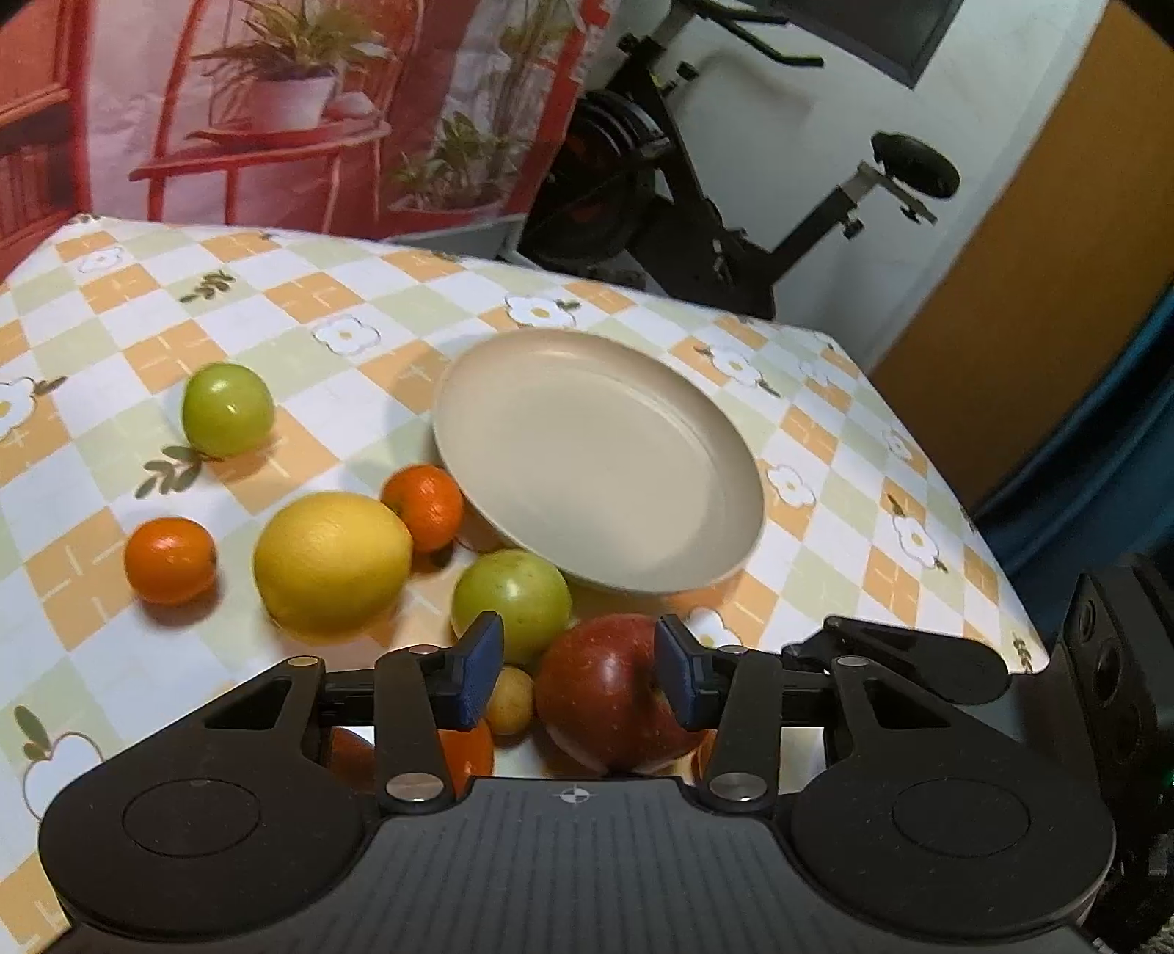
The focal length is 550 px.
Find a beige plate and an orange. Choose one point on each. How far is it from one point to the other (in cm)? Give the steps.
Beige plate: pixel (580, 445), depth ≈ 31.9 cm
Orange: pixel (169, 558), depth ≈ 16.4 cm
Difference in the image plane ≈ 16.4 cm
Depth difference = 31.9 - 16.4 = 15.5 cm
Straight-line distance = √(difference in the image plane² + depth difference²) = √(16.4² + 15.5²) = 22.6 cm
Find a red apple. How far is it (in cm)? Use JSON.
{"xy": [601, 707], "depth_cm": 16.1}
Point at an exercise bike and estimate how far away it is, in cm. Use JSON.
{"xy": [596, 207], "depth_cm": 125.4}
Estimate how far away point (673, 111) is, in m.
1.257
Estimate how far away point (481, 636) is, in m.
0.127
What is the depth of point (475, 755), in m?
0.161
